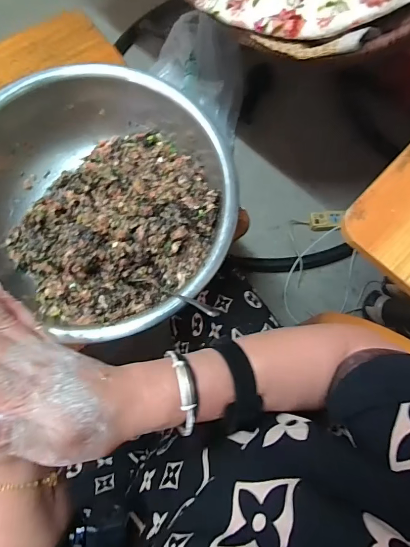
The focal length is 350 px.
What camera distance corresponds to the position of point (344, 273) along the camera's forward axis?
3.608ft

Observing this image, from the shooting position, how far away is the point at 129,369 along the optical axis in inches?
10.97

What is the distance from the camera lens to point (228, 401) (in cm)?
29.2

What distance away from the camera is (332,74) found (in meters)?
1.195

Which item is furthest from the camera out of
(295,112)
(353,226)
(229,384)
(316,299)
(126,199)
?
(295,112)

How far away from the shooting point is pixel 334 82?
1.212 meters

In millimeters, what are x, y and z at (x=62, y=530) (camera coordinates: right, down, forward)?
(-115, 206, 285)

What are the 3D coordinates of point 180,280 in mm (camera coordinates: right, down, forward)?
(-34, 9, 477)

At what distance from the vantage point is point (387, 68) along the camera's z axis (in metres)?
1.162

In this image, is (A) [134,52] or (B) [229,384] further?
(A) [134,52]

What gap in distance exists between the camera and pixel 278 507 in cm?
23.6

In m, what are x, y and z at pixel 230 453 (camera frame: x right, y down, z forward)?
(0.023, 0.167, 0.333)

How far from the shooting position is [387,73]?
1179 millimetres

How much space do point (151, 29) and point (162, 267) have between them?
1.173 metres

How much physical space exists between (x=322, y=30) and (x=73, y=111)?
420 mm

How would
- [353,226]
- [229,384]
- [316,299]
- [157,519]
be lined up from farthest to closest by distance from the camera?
[316,299] → [353,226] → [157,519] → [229,384]

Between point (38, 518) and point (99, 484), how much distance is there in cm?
26.9

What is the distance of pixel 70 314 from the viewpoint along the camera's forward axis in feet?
1.498

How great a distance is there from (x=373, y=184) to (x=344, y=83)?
38.91 inches

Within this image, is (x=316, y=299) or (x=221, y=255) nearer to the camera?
(x=221, y=255)

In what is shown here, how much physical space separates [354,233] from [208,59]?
980 millimetres

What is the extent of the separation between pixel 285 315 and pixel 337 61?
85.8 cm

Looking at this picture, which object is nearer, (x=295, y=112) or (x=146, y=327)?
(x=146, y=327)
